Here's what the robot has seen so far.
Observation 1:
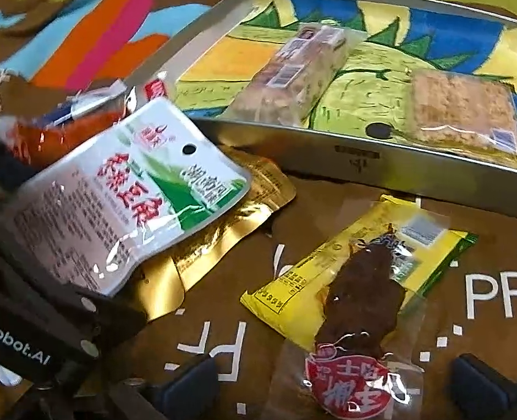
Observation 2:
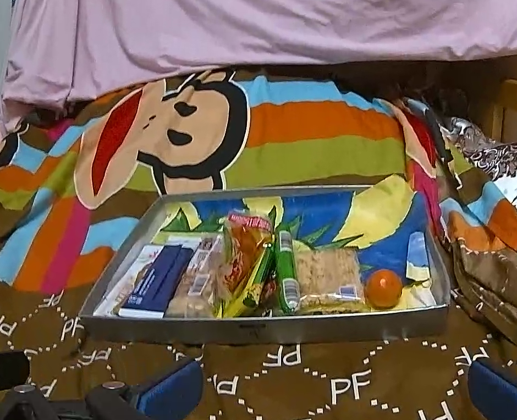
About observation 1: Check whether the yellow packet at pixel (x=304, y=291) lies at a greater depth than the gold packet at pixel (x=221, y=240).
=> No
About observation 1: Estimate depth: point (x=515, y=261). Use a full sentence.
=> The camera is separated from point (x=515, y=261) by 6.4 in.
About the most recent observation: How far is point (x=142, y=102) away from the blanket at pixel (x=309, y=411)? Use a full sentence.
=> The 3D distance between point (x=142, y=102) and the blanket at pixel (x=309, y=411) comes to 25.2 in.
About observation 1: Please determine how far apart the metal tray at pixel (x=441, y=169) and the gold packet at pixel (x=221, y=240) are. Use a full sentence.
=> Going straight from the metal tray at pixel (x=441, y=169) to the gold packet at pixel (x=221, y=240) covers 4.5 in.
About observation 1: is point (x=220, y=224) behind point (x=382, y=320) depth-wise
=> Yes
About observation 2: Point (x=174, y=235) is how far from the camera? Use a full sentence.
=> The photo places point (x=174, y=235) at a depth of 21.2 in.
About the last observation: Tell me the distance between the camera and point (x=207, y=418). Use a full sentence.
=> From the lens, point (x=207, y=418) is about 10.2 in away.
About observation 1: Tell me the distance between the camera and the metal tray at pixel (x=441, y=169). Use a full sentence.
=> The depth of the metal tray at pixel (x=441, y=169) is 7.5 in.
